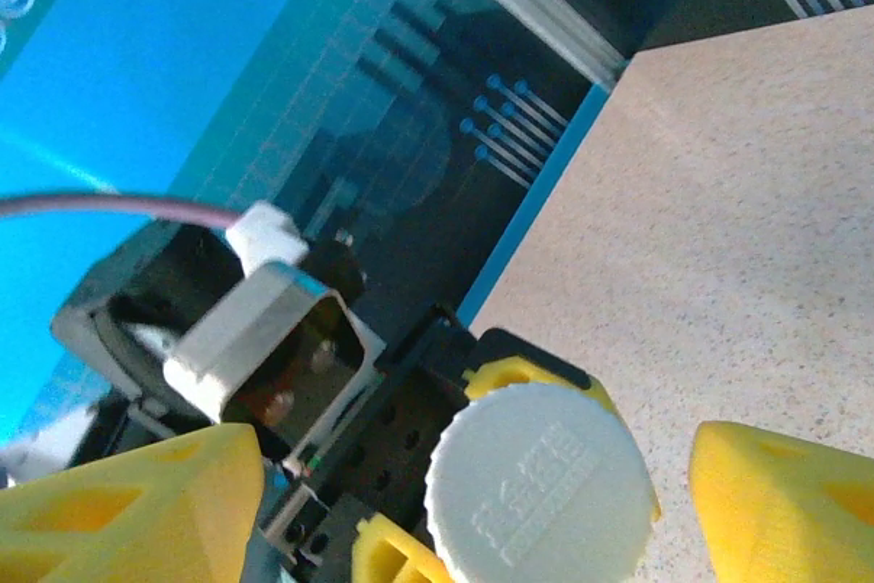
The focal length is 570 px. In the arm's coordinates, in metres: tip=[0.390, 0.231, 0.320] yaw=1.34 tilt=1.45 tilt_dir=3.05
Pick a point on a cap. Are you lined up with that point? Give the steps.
Cap: pixel (544, 480)
Where the gripper would land if lowered vertically: (557, 493)
Offset right in the picture ≈ -0.002 m
Offset up in the picture ≈ 0.003 m
Picture right, in the arm's axes = (cos(yaw), sin(yaw)) = (cos(1.34), sin(1.34)) = (0.229, 0.973)
Picture up, in the arm's axes = (-sin(yaw), cos(yaw)) = (-0.973, 0.229)
Move = offset right × picture right + offset up × picture up = -0.002 × (0.229, 0.973) + 0.003 × (-0.973, 0.229) = (-0.003, -0.001) m
Target = tip + move = (0.390, 0.231) + (-0.003, -0.001) = (0.387, 0.230) m
Length of the move = √((-0.003)² + (-0.001)²) = 0.003 m
Lined up (within 0.02 m)? 0.003 < 0.02, so yes
